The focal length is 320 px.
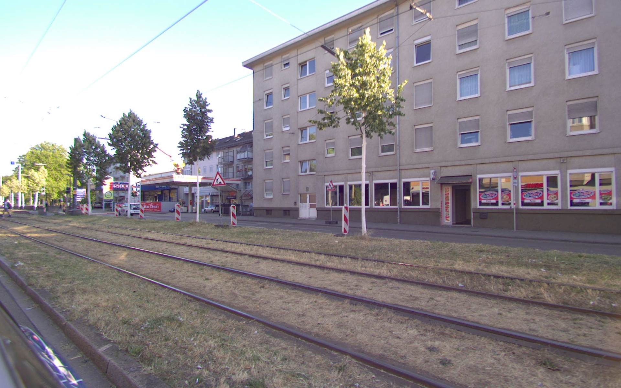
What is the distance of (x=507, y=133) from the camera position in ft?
56.9

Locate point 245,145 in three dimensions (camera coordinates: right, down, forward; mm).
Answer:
(-10511, -8042, 55910)

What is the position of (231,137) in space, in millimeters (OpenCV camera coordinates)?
(-15462, -11171, 67330)

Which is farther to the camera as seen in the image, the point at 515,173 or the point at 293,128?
the point at 293,128

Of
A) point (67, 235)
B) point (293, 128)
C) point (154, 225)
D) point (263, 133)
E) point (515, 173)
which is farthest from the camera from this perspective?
point (263, 133)

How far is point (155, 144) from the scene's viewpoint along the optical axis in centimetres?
2589

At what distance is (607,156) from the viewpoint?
1475cm

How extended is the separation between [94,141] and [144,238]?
2465cm

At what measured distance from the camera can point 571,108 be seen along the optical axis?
1565cm

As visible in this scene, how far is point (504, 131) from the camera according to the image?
1738 cm

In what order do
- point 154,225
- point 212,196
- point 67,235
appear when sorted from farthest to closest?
point 212,196 → point 154,225 → point 67,235

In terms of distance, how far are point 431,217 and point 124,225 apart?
64.2ft

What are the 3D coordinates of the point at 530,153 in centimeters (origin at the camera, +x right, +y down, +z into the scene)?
(1156, -199, 1661)

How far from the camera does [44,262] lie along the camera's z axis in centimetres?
725

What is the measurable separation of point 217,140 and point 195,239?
7533 mm

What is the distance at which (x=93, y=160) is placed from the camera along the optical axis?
3053 centimetres

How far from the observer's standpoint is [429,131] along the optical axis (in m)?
20.1

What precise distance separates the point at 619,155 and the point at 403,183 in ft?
33.5

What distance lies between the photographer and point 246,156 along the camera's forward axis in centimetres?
5375

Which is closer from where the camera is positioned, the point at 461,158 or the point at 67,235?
the point at 67,235

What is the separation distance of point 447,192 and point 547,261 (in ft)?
42.3

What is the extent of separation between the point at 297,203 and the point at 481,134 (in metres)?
14.4

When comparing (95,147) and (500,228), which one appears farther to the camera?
(95,147)
